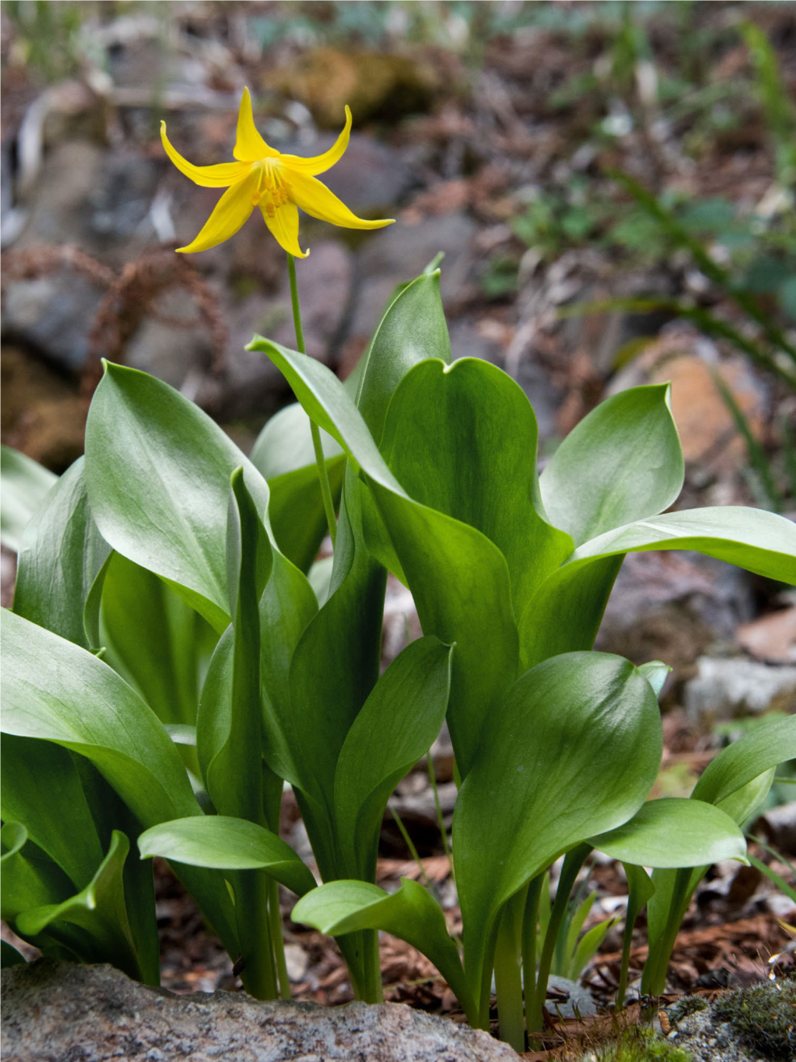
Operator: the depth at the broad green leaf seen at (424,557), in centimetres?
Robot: 29.1 centimetres
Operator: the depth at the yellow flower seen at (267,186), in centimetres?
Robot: 29.0 centimetres
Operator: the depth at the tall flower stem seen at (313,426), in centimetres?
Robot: 29.8 centimetres
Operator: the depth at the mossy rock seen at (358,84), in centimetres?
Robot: 92.8 centimetres
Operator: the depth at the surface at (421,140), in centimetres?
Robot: 92.2 centimetres
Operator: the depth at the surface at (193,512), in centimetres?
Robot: 31.7 centimetres
